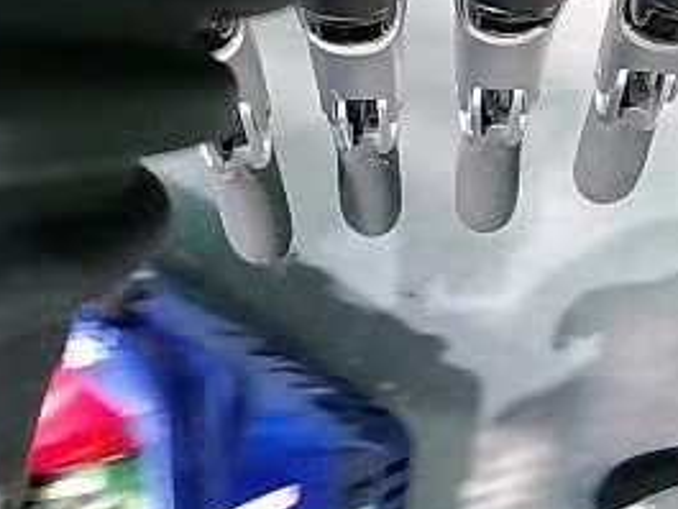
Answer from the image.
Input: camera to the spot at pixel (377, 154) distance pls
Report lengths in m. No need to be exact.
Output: 0.17
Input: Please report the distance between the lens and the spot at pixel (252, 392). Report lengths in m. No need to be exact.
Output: 0.29
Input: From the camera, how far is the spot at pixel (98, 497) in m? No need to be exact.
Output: 0.47
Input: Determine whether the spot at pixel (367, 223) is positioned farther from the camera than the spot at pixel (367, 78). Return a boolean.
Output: True
